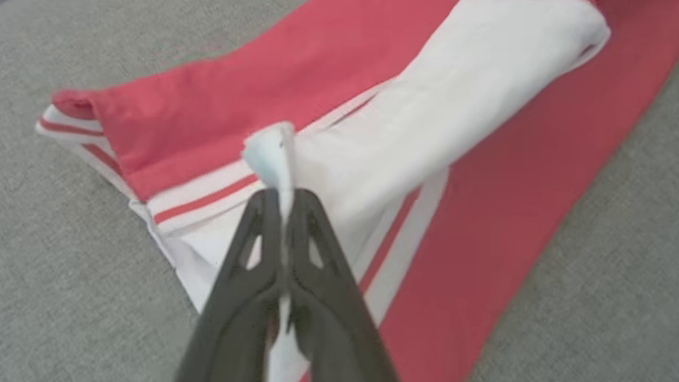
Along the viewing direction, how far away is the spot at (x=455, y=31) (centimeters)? 15.5
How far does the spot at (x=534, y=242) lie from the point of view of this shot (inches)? 7.4
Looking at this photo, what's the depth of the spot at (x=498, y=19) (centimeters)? 15.6
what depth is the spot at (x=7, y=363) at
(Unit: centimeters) 15.8
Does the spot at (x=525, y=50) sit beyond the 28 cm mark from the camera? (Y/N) N
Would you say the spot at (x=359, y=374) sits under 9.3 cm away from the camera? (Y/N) Y
